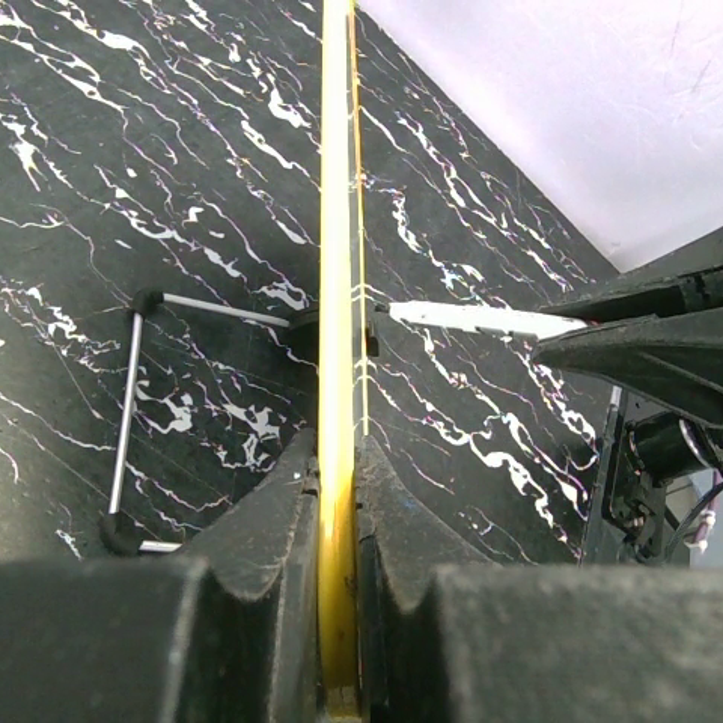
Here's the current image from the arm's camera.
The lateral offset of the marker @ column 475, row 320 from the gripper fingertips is 50 mm right.
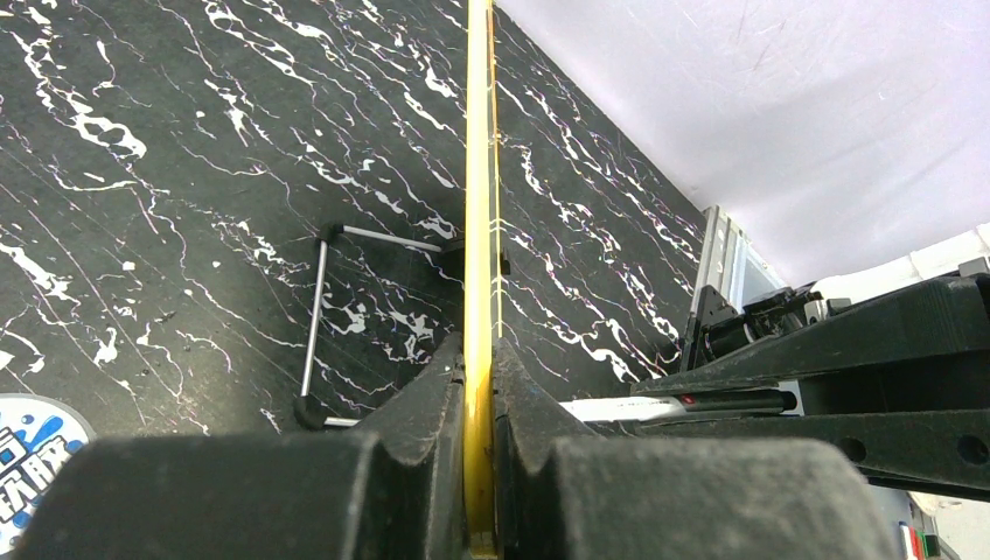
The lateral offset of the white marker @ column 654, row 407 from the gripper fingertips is 74 mm right.
